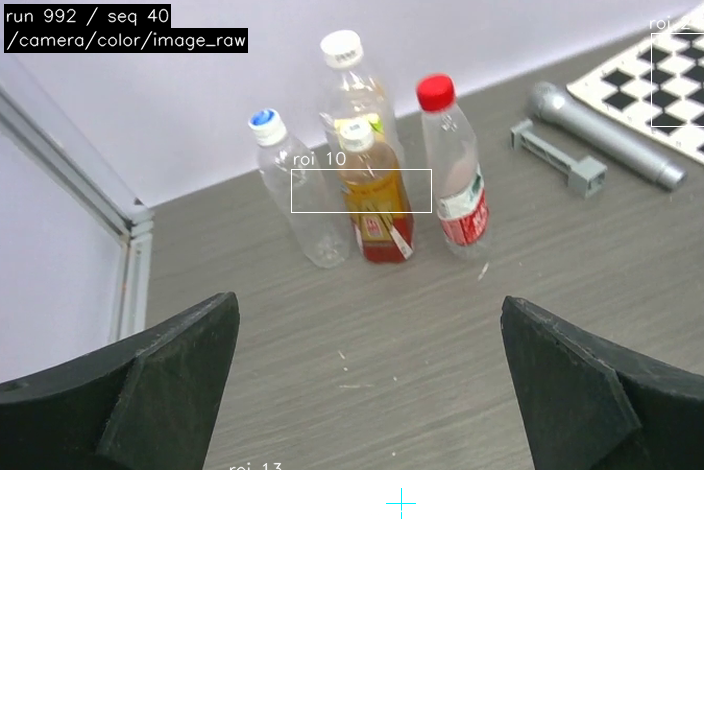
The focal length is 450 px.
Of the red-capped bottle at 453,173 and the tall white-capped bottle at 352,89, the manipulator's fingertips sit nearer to the red-capped bottle.
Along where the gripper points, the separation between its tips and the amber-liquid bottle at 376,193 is 25.5 cm.
